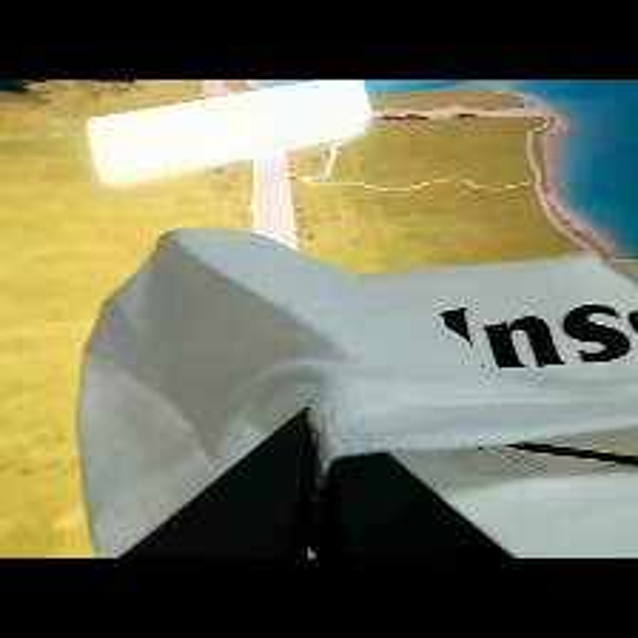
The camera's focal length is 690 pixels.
> Is point 69,223 in front of point 505,237, as seen from the camera? Write 1 for yes and 0 for no.
1
> Verify: point 169,192 has smaller depth from the camera than point 628,160. Write 1 for yes and 0 for no.
1
> Is it more than 92 cm from the camera to point 340,146? Write 1 for yes and 0 for no.
0
> How far into the scene is point 189,178, counting from the camera?
50.0 cm
> What's the distance between point 169,192 and point 69,223?
7.3 cm
> Judging from the image, how far is point 556,126 from point 340,146?
19.7 cm
> depth from camera for point 556,126
58.3 cm
